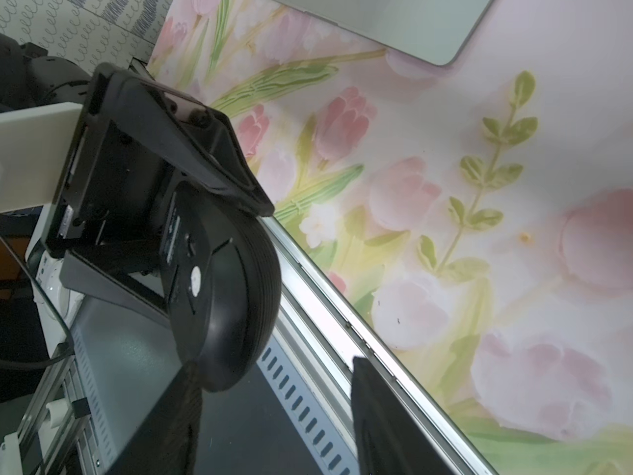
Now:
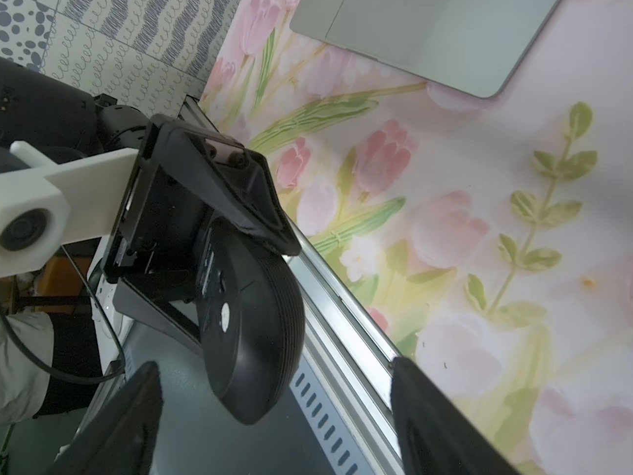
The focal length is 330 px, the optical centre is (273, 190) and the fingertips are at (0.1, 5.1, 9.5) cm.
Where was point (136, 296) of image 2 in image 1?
[88, 269]
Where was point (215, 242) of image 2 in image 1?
[181, 205]
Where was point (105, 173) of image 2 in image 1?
[44, 129]
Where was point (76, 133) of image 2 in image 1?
[0, 85]
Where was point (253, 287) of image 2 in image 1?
[226, 248]
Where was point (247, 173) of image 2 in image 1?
[210, 133]
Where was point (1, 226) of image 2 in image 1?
out of view
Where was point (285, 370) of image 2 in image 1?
[261, 332]
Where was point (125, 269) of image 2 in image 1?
[73, 242]
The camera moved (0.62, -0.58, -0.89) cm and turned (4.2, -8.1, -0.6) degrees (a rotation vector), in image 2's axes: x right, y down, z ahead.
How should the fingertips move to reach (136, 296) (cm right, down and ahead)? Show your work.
Match in image 1: (88, 269)
Lens distortion: small
Corrected for the turn = (88, 269) rotated by (-4.2, 8.1, 0.6) degrees = (141, 287)
Shift in y = 287 − 296 = -9 px, too small to triangulate
Depth ≈ 18.0 cm
Right of the camera ≈ -7.5 cm
Down from the camera ≈ 5.4 cm
Offset = (right, down, depth) − fingertips = (-7.5, 5.4, 18.0) − (0.1, 5.1, 9.5) = (-7.6, 0.3, 8.5) cm
Is that point where the fingertips would close? no
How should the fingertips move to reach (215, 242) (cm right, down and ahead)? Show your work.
Match in image 1: (181, 205)
Lens distortion: small, but non-square pixels can throw off triangulation
Depth ≈ 16.6 cm
Right of the camera ≈ -2.9 cm
Down from the camera ≈ 2.4 cm
Offset = (right, down, depth) − fingertips = (-2.9, 2.4, 16.6) − (0.1, 5.1, 9.5) = (-3.0, -2.7, 7.1) cm
Is that point where the fingertips would close? no
